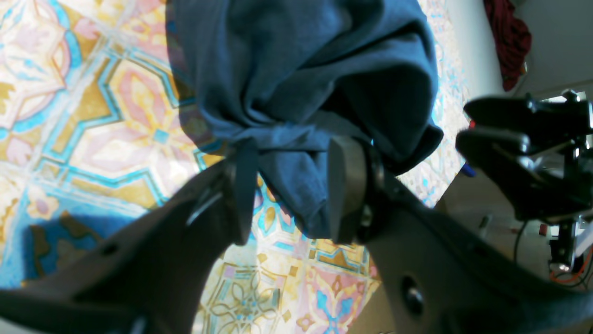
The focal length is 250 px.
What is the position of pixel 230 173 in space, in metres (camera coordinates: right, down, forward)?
(-0.025, 0.002, 0.088)

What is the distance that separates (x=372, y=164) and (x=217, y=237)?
6.1 cm

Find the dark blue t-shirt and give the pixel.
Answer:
[306,78]

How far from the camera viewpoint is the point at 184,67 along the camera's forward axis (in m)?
0.169

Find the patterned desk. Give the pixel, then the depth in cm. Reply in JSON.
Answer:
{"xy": [97, 115], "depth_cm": 13.5}

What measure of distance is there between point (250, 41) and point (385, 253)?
118 mm

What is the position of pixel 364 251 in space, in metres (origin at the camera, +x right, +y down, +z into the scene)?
(0.069, 0.089, 0.272)

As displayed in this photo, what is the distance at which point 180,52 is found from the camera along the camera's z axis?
0.550 ft

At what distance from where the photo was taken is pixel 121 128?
0.142 m

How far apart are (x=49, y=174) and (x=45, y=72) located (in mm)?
51

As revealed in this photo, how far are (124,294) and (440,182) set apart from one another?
463mm

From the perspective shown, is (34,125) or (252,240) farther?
(252,240)

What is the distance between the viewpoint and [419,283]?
2.72 inches

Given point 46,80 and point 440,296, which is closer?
point 440,296

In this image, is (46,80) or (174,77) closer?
(46,80)

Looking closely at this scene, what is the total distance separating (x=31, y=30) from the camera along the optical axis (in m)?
0.120

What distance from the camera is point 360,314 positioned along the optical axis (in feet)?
0.837

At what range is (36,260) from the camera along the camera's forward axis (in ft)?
0.375

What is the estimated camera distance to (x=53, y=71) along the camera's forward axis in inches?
4.90
